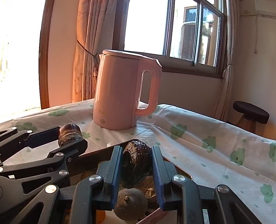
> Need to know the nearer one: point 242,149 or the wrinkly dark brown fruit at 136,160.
The wrinkly dark brown fruit at 136,160
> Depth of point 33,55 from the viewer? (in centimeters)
79 centimeters
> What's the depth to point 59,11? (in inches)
29 inches
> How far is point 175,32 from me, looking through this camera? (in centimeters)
143 centimeters
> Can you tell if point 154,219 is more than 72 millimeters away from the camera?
Yes
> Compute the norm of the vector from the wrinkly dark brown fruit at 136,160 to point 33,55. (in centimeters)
109 centimeters
